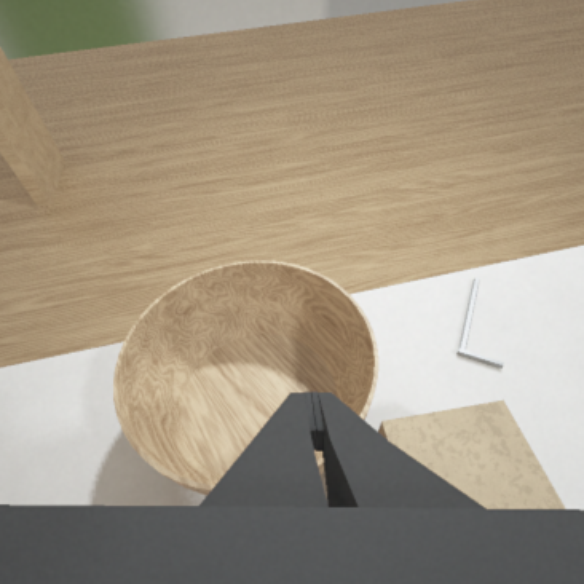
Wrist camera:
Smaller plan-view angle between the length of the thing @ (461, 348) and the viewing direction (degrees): 28
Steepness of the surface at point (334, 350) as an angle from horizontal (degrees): 62
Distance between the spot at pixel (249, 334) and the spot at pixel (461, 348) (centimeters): 16.0
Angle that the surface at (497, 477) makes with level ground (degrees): 0
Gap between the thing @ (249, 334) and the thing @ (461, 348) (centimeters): 8.4
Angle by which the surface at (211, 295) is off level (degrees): 82
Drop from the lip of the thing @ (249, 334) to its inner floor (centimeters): 6.1
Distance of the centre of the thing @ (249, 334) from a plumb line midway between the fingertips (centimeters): 6.6
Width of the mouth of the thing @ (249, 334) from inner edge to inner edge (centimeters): 14.2
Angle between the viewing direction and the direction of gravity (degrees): 42
